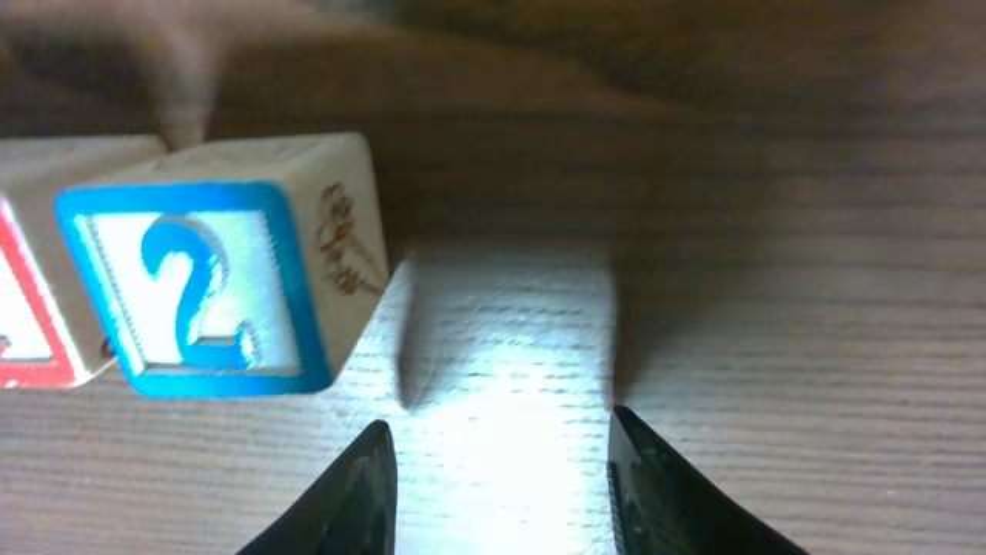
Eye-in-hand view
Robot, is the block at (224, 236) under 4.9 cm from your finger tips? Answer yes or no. no
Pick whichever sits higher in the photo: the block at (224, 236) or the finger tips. the block at (224, 236)
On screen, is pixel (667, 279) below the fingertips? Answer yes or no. no
